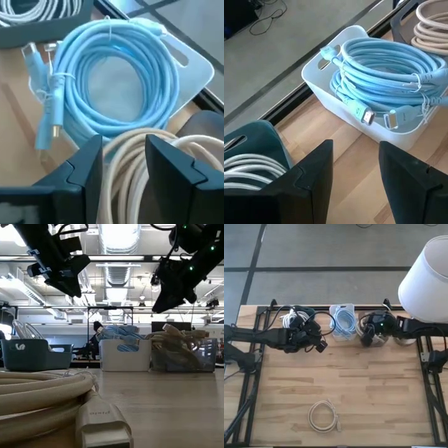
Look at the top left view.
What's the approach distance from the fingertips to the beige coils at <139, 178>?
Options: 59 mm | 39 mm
39 mm
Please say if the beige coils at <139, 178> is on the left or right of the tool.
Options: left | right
right
